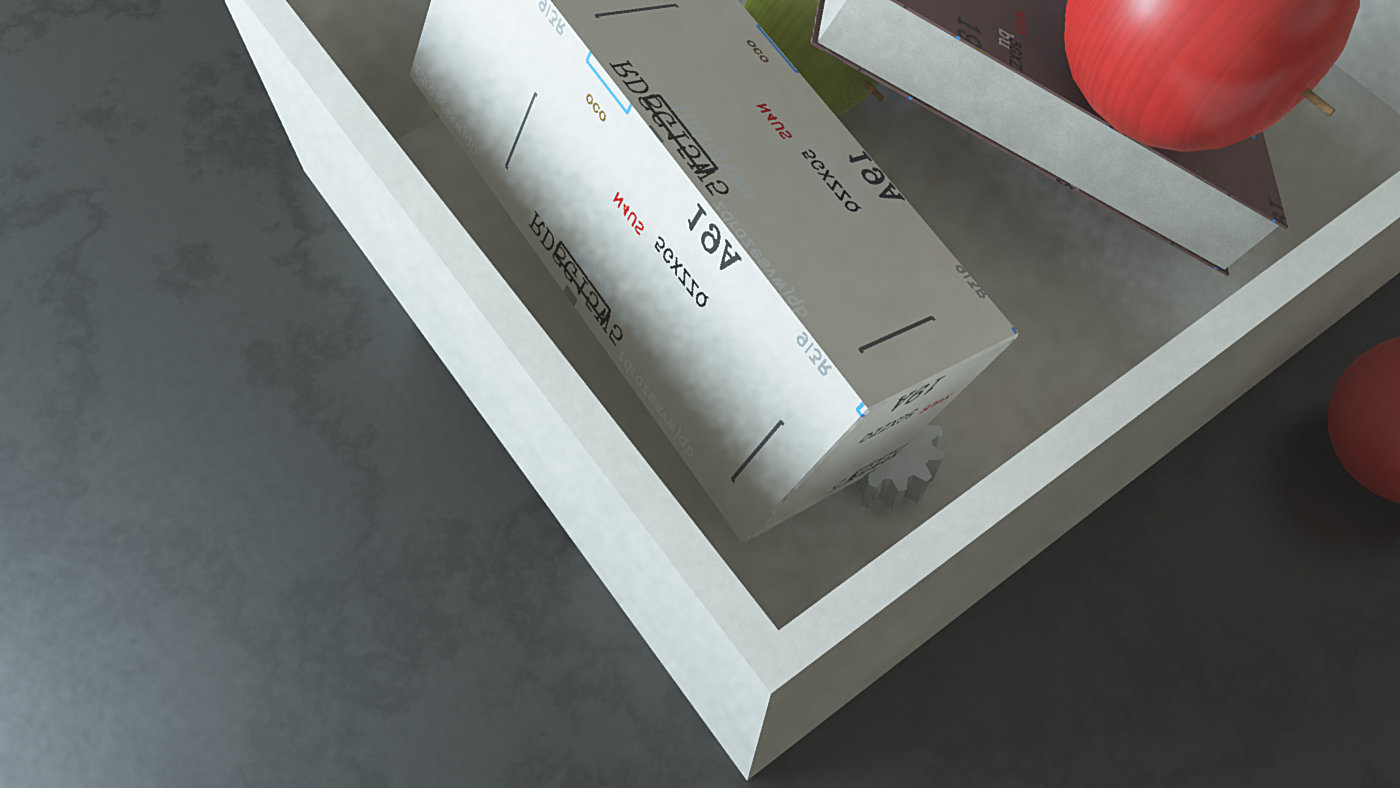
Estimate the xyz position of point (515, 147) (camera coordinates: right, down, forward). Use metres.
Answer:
(-0.060, -0.080, 0.373)

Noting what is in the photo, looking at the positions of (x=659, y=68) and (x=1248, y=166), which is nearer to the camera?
(x=659, y=68)

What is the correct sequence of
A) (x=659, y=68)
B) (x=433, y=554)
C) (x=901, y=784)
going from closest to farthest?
(x=659, y=68) < (x=901, y=784) < (x=433, y=554)

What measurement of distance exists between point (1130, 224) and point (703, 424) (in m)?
0.223

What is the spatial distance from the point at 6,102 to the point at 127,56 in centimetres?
5.3

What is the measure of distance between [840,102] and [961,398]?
0.128 meters

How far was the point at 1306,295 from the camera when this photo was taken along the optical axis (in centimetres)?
32.6

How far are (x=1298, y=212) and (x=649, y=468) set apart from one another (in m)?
0.326

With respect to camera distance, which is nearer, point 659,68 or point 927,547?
point 927,547

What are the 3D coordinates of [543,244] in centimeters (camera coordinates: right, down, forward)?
(-5.1, -4.9, 37.9)

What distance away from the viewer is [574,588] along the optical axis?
39.7 centimetres

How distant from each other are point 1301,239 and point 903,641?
253 millimetres

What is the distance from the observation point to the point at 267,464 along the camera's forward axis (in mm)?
417

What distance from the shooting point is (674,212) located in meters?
0.327

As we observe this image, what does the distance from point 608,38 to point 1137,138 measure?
0.553 ft

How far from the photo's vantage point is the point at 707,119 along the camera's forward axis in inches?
13.26

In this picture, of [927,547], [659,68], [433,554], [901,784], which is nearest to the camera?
[927,547]

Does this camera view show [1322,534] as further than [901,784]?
Yes

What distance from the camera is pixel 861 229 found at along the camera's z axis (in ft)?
1.107

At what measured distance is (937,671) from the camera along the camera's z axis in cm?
38.5

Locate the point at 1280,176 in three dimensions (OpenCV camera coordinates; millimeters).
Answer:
(239, -90, 477)

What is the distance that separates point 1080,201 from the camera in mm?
471

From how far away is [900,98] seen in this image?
19.48 inches
